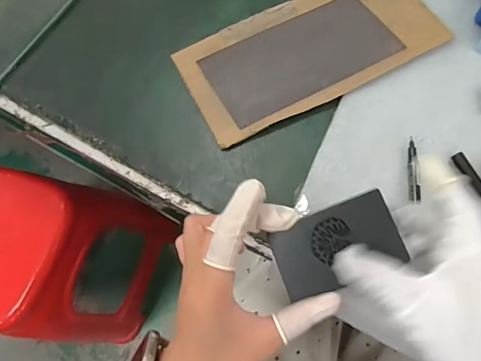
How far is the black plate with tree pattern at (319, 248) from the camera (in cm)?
25.4
